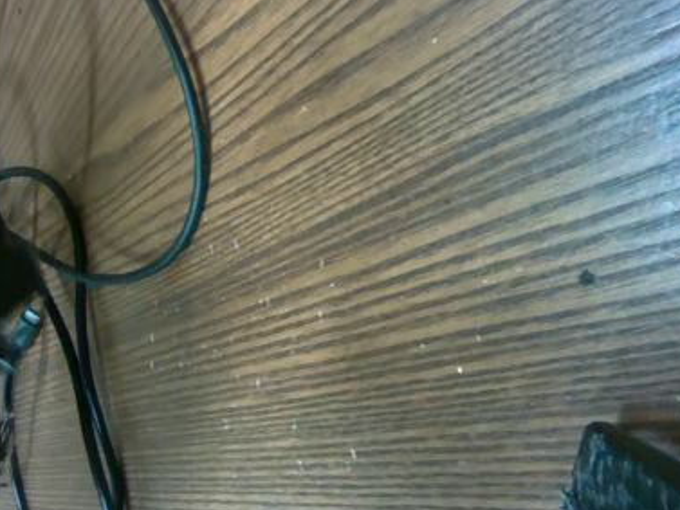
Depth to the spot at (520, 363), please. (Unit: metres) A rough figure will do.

Maybe 0.12 metres.

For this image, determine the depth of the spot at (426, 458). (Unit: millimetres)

Looks like 142 millimetres.

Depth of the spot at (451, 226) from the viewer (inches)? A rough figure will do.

It's about 5 inches away.

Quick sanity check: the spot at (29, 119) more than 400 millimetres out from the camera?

no

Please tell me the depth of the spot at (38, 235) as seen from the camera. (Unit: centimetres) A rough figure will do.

Roughly 28 centimetres.

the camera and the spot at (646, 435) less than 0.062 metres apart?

no

